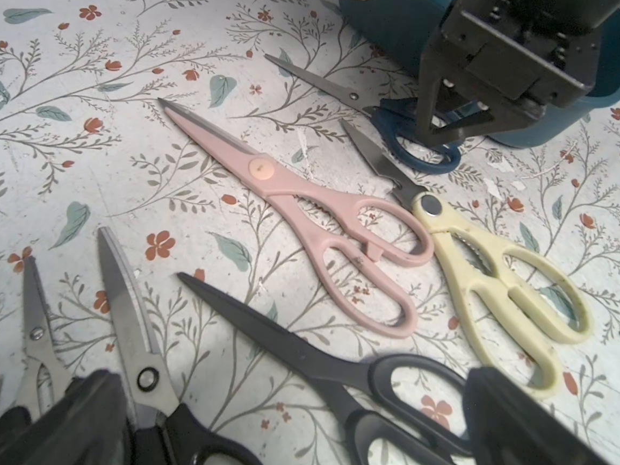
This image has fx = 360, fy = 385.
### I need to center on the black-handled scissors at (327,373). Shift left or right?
right

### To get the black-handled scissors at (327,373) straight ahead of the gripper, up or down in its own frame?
down

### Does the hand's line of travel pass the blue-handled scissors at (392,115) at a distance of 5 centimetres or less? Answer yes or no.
no

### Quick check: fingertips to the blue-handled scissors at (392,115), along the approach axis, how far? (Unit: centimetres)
20.6 centimetres

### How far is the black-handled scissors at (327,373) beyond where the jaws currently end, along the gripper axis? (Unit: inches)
2.3 inches

